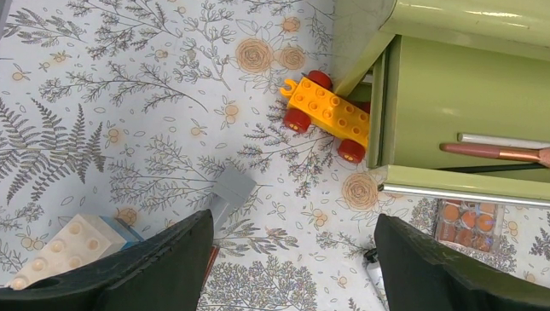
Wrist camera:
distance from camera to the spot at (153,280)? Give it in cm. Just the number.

9.0

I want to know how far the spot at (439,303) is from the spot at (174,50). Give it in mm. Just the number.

369

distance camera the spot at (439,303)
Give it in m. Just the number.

0.083

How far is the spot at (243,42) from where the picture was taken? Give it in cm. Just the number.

40.1

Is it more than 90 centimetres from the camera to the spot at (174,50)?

no

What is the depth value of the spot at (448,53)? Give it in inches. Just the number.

12.8

